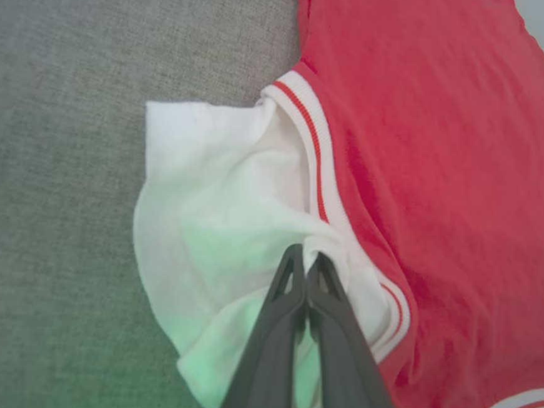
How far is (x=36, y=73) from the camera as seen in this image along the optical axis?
107mm

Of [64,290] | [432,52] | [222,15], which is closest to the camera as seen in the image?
[64,290]

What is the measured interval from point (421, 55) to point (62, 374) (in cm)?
21.9

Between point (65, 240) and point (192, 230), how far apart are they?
1.50 inches

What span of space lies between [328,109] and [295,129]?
0.055 feet

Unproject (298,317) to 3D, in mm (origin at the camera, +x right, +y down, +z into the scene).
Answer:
(6, 27, 72)

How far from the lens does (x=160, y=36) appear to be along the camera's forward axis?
0.124 meters

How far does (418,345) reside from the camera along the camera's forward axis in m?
0.124

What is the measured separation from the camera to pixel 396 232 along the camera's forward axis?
0.133 m

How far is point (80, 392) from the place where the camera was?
0.095 metres

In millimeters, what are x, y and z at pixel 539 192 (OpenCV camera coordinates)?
(192, -8, 195)

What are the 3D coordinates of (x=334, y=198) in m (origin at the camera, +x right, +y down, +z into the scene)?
(0.025, -0.002, 0.118)

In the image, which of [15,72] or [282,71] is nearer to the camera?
[15,72]

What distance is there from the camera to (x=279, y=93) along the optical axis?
119 mm

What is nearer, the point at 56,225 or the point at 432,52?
the point at 56,225

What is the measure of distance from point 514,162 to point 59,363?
0.257m

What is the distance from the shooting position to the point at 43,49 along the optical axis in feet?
0.360

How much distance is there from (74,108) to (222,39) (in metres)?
0.063

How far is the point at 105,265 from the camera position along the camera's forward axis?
0.102 meters

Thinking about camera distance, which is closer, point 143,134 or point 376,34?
point 143,134

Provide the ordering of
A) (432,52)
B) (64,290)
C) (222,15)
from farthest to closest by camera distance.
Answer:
1. (432,52)
2. (222,15)
3. (64,290)

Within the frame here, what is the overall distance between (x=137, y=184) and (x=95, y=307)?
4.0cm

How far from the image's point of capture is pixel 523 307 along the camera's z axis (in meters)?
0.160
